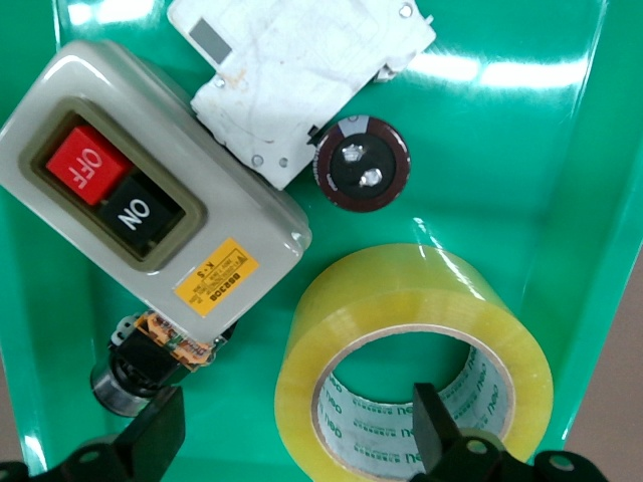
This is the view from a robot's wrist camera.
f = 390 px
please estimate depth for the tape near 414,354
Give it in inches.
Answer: It's 8 inches away.
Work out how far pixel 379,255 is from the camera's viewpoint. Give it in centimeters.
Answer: About 17 centimeters from the camera.
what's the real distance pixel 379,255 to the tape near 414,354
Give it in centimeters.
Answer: About 7 centimeters apart.
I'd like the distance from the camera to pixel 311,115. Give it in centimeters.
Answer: Roughly 13 centimeters.
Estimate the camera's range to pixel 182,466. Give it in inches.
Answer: It's about 9 inches away.
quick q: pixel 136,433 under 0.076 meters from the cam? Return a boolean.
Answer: false
